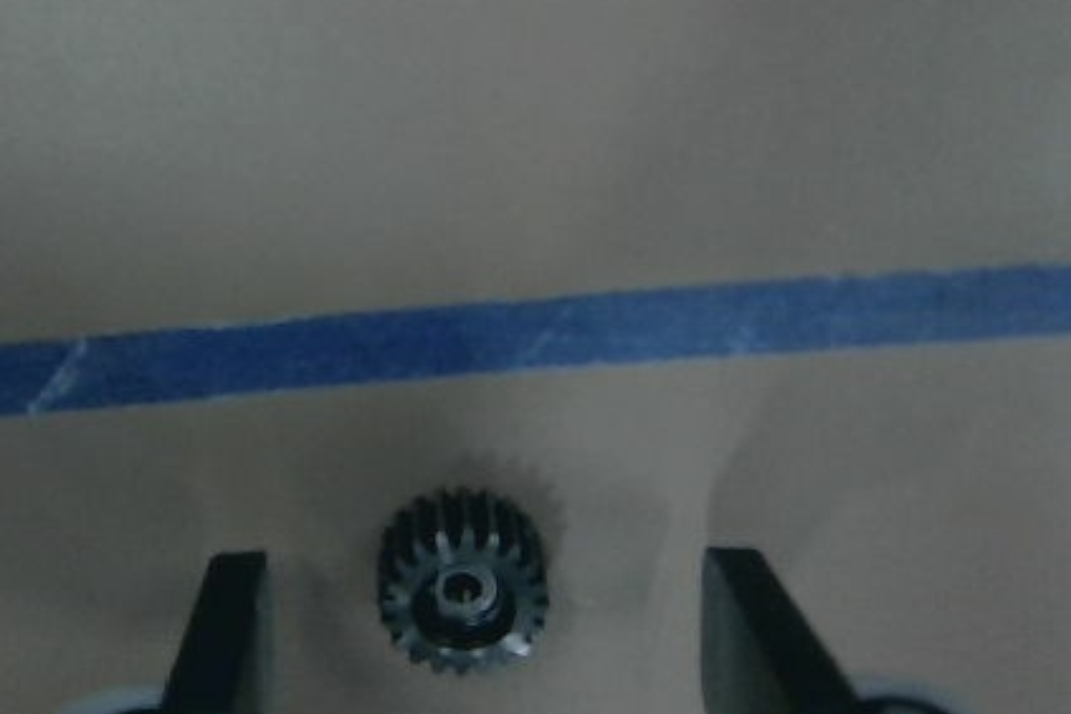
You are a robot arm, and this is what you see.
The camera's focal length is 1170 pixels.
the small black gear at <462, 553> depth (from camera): 15.4 cm.
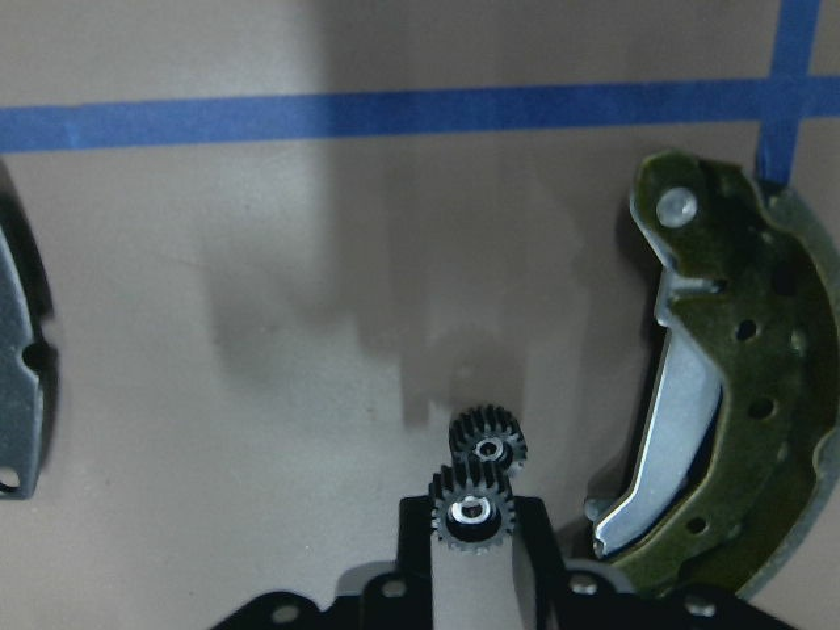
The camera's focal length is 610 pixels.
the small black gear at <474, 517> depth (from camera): 15.0 cm.
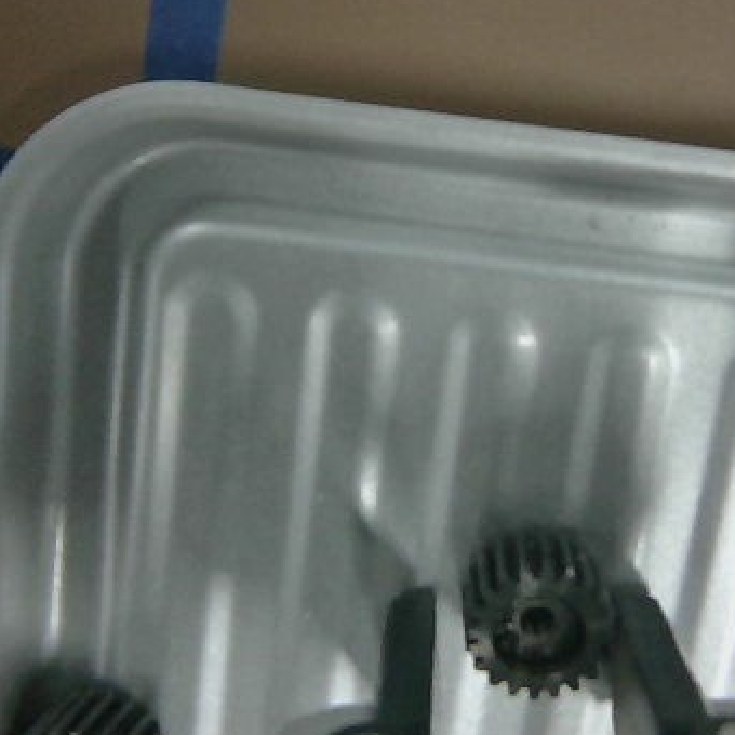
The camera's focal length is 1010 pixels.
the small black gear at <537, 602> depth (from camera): 14.3 cm.
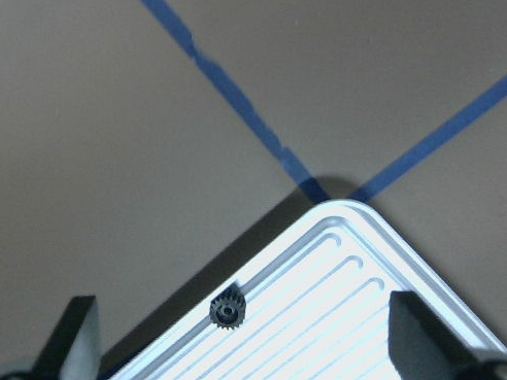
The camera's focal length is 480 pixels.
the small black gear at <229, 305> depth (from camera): 28.9 cm.
